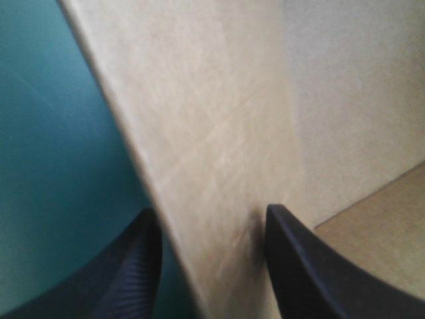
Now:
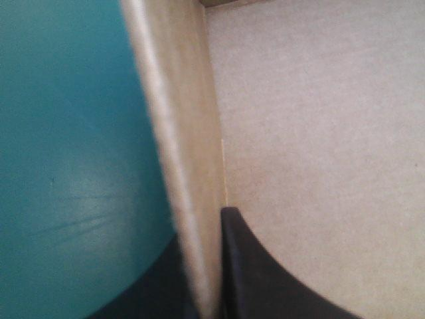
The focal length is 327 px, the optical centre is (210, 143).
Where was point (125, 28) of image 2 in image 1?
[56, 33]
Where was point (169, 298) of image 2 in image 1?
on the gripper
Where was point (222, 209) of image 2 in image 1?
on the gripper
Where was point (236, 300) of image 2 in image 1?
on the gripper
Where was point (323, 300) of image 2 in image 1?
on the gripper
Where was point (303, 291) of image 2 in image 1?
on the gripper
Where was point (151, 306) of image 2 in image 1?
on the gripper
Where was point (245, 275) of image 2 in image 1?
on the gripper
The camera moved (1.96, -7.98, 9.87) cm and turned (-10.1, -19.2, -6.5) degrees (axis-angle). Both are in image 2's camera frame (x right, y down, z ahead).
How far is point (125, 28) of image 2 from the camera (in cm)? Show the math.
In image 1: (56, 33)
Lens distortion: small
Corrected for the turn = (56, 33) rotated by (10.1, 19.2, 6.5) degrees = (185, -34)
Shift in y = -34 − 28 = -62 px
Pixels from centre = -34 − 143 = -177 px
Depth = (focal length × move down − pixels from centre × move ahead) / shift = (327 × (-7.98) − (-177) × 9.87) / (-62) = (-2609.46 − (-1746.99)) / (-62) = -862.47 / (-62) = 13.9 cm
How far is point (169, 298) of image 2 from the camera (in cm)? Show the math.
In image 1: it moves with the camera, so can't triangulate
Depth by eye ≈ 6.5 cm
